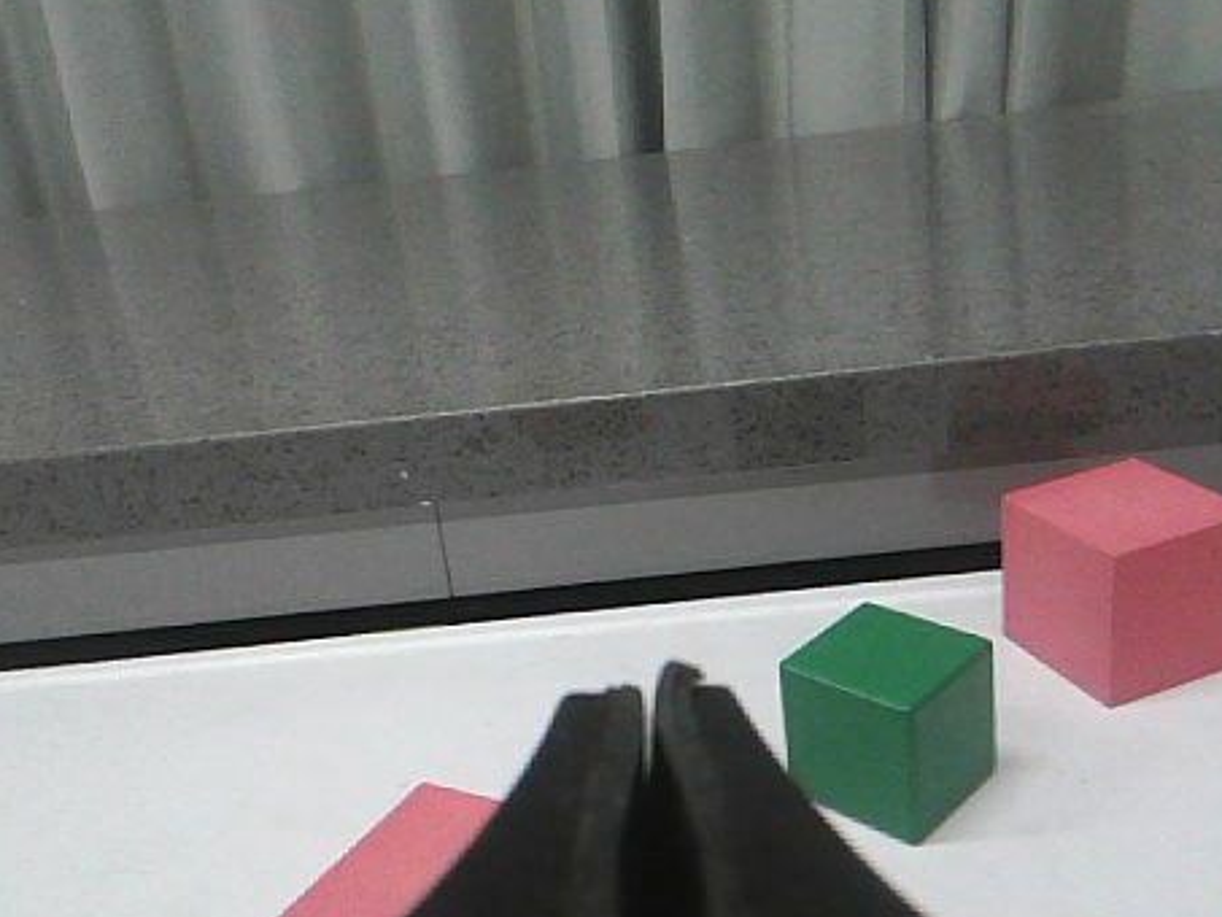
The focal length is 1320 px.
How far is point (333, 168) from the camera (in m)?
1.157
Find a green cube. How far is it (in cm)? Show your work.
Location: (891, 691)
Edge pixels: (887, 610), (887, 832)
Apparent span = 832 − 610 = 222 px
True span ≈ 7.0 cm
Depth = focal length × true span ÷ apparent span = 1320 × 7.0 ÷ 222 = 41.6 cm
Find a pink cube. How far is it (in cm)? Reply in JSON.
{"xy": [1123, 556], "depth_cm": 43.9}
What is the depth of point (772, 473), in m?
0.547
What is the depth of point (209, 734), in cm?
51.0
